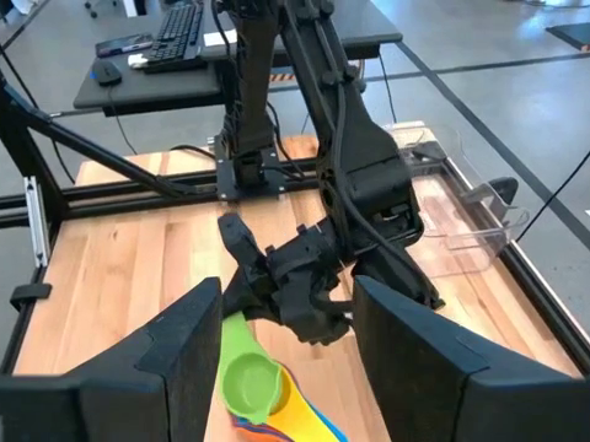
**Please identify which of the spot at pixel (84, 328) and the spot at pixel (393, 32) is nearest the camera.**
the spot at pixel (84, 328)

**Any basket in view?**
yes

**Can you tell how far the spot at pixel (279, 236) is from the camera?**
682 millimetres

